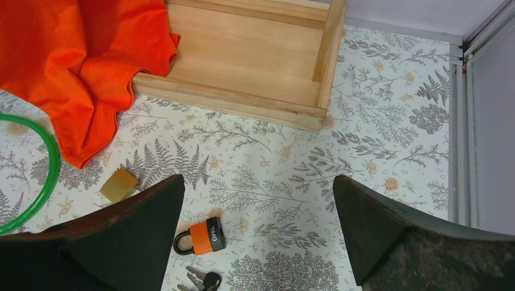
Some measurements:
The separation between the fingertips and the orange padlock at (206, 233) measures 25 centimetres.
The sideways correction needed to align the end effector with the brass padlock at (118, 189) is 21 centimetres to the left.
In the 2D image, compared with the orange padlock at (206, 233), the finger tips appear higher.
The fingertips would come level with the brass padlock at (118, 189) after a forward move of 12 centimetres.
